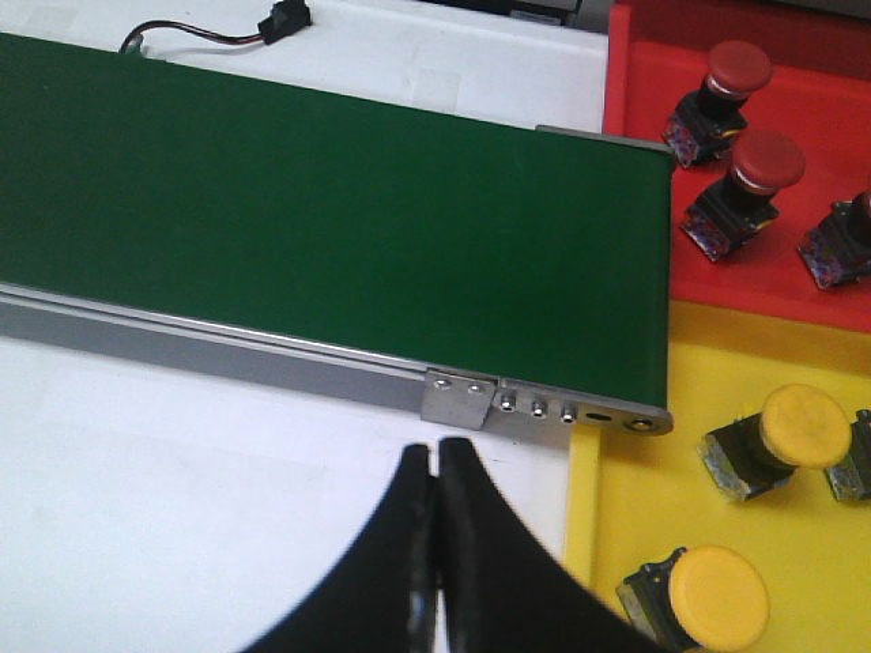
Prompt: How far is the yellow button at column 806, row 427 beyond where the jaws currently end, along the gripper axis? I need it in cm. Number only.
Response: 15.4

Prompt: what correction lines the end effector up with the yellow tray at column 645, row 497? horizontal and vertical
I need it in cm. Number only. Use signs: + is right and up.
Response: (10.9, -14.1)

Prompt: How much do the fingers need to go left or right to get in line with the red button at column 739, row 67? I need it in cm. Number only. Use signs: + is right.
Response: 17.7

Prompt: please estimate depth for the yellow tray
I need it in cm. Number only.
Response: 34.7

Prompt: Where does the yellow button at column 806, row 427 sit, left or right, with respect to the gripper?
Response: right

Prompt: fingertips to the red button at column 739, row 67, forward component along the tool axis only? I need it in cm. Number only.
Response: 31.3

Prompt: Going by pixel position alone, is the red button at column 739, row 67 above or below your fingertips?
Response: above

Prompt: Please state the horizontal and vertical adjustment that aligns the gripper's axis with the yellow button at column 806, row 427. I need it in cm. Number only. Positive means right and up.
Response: (16.0, -7.8)

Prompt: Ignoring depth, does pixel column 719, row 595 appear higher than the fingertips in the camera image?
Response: no

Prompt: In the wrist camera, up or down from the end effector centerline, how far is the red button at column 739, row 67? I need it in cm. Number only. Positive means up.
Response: 6.7

